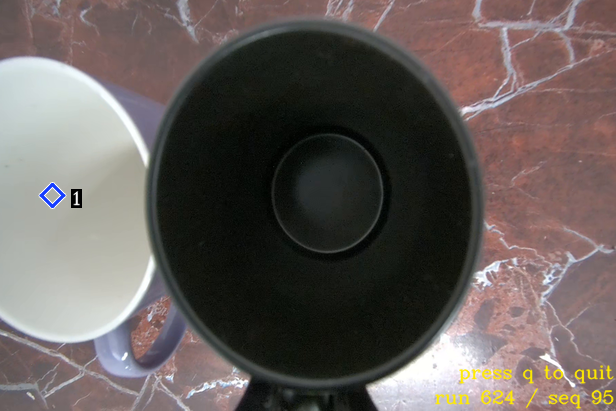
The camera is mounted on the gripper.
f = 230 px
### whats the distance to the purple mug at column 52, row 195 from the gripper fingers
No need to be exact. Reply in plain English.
Around 129 mm, I'd say.

